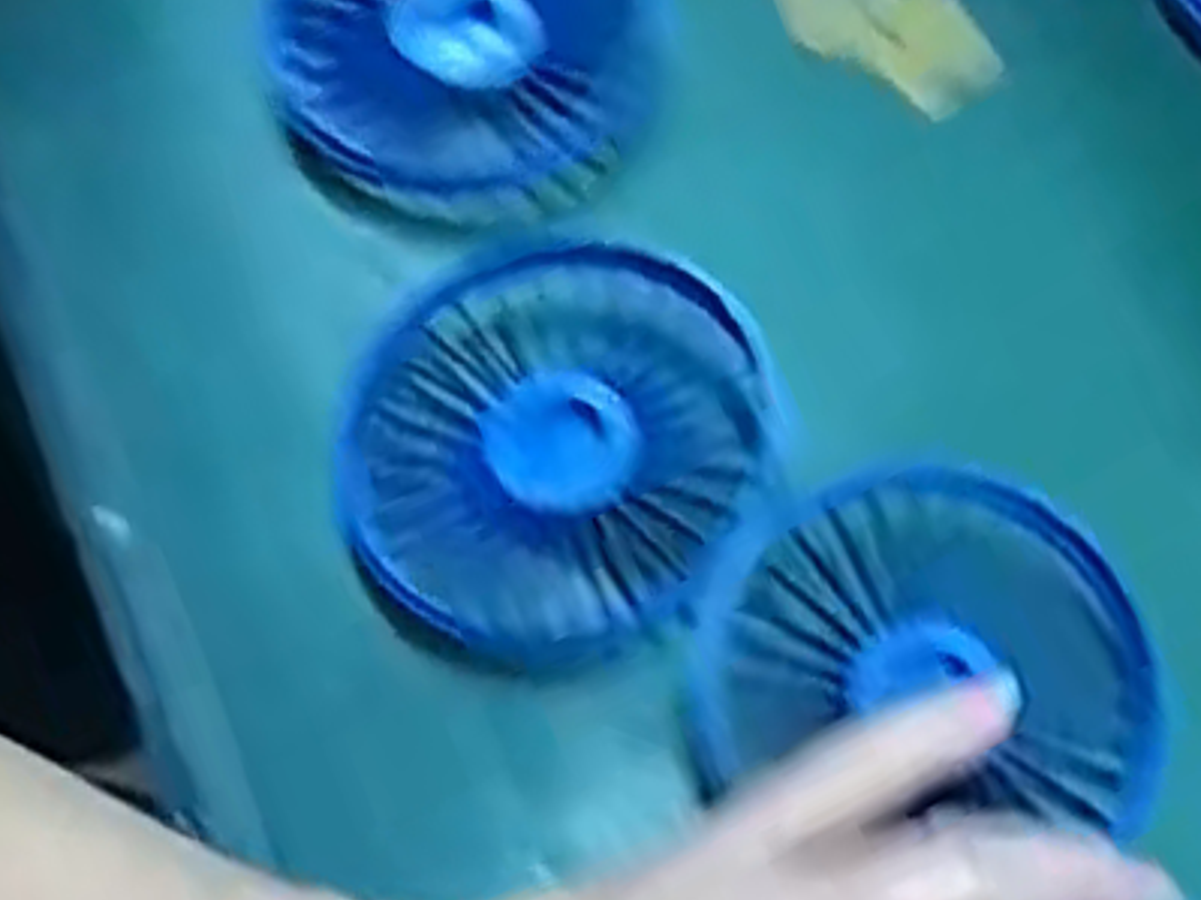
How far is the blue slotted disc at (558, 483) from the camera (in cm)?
37.2
